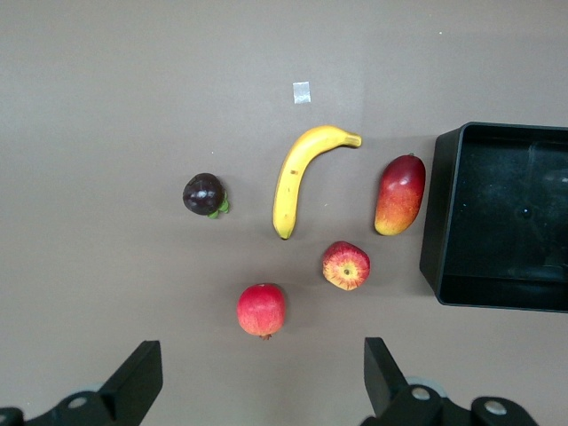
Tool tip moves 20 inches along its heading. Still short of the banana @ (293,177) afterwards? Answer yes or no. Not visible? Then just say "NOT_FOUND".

No.

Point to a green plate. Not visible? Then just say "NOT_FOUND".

NOT_FOUND

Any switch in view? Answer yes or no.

No.

